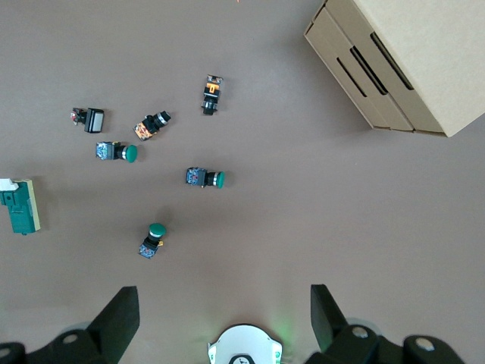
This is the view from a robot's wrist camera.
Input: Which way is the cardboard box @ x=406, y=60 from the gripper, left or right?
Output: Right, as far as I can tell.
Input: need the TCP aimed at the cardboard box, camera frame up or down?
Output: Up from the camera's view.
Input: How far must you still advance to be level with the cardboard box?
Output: About 212 mm.
